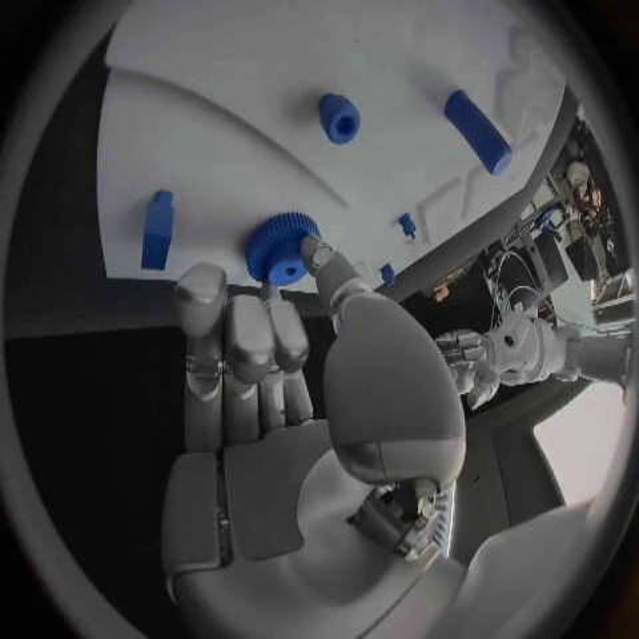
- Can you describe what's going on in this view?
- A grey robotic hand reaches toward a toothed gear on a pale surface, where several other plastic-looking parts are spread out. Another robotic hand is visible off to the right, with a cluttered area behind it. The whole view is seen through a round, wide-angle lens with dark corners.
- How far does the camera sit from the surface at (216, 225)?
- 9.4cm
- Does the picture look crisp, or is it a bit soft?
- A bit soft and grainy.
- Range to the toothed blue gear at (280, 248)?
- 11.9cm
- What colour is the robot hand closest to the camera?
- The nearest robot hand is grey.
